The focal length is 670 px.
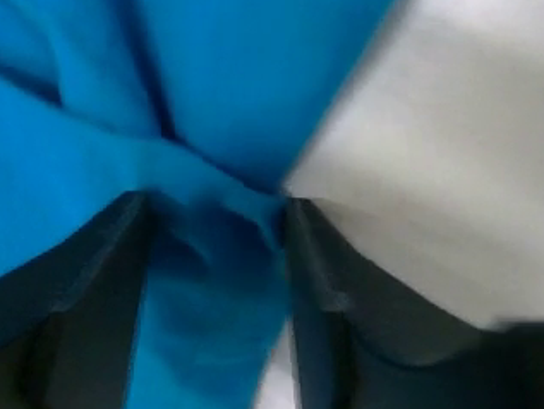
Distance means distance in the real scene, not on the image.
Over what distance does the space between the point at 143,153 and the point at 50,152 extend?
1.04 inches

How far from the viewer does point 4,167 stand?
0.550 ft

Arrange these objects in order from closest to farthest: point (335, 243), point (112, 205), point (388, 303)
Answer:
point (388, 303) → point (335, 243) → point (112, 205)

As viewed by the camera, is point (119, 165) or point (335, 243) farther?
point (119, 165)

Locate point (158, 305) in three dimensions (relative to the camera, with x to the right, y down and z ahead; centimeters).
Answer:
(-2.8, 2.5, 16.8)

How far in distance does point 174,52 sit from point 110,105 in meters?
0.018

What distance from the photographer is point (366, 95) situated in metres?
0.133

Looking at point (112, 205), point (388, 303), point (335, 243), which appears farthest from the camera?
point (112, 205)

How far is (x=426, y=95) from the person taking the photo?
0.128 meters

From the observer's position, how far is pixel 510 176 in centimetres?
12.8

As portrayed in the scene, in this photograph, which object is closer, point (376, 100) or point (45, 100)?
point (376, 100)

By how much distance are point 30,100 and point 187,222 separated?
0.155 feet

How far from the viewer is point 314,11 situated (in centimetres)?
12.7

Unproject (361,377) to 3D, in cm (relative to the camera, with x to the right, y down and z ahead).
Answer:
(0.9, 1.7, 6.7)

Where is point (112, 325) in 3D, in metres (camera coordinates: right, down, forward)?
(-0.026, 0.020, 0.112)

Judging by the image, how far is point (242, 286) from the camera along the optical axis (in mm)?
160

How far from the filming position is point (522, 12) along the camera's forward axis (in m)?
0.115

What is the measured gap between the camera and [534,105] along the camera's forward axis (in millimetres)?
121

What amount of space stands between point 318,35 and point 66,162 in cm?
6.7

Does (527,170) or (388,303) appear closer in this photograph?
(388,303)

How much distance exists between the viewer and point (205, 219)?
15.1cm

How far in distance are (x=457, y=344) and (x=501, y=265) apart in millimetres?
69

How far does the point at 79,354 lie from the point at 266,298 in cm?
7.7
